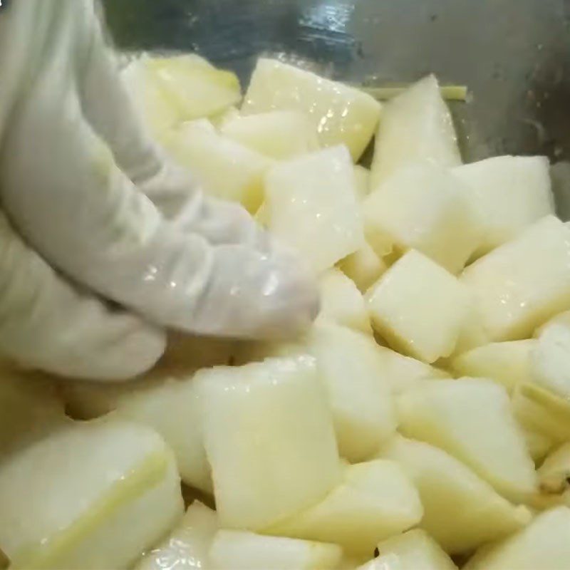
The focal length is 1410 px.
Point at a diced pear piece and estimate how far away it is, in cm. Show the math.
Location: (268, 440)
Edge pixels: (265, 360), (271, 523)
Size in pixels = √((271 − 265)² + (523 − 360)²) = 163 px
Real size ≈ 3.2 cm
Depth = focal length × real size ÷ size in pixels = 1410 × 3.2 ÷ 163 = 27.7 cm
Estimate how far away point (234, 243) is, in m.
0.29
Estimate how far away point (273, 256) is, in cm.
29.3
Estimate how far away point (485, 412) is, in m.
0.30
